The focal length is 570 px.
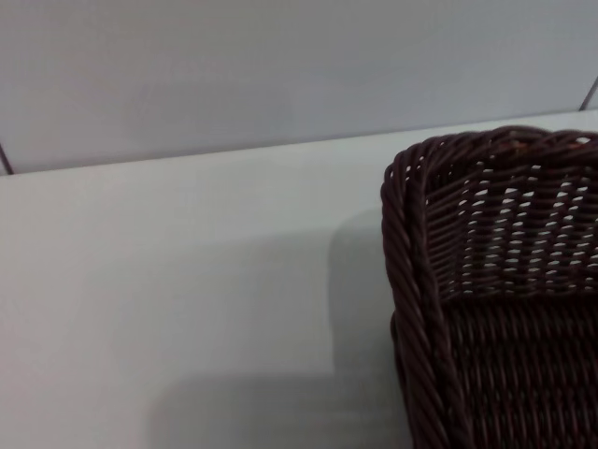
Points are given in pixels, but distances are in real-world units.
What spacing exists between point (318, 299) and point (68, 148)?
0.233 m

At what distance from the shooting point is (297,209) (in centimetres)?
44.6

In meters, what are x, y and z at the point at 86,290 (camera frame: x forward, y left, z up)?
(0.395, 0.142, -0.044)

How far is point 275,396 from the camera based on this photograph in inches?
13.89

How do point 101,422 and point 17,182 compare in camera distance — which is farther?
point 17,182

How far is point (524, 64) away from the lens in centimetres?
45.4

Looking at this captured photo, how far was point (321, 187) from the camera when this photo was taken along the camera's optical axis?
0.461 meters

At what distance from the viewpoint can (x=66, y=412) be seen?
0.343 meters

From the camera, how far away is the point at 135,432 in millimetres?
338

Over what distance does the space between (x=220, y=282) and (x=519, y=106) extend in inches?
11.68

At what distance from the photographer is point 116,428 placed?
33.9 centimetres

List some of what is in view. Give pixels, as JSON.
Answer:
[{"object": "black basket", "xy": [486, 282]}]

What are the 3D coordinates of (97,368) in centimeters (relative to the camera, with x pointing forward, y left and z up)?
(36.1, 12.3, -8.9)

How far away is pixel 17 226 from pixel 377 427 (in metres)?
0.295

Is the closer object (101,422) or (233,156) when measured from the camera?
(101,422)

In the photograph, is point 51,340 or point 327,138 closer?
point 51,340

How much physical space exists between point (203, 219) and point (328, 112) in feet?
0.444

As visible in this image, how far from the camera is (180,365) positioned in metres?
0.364
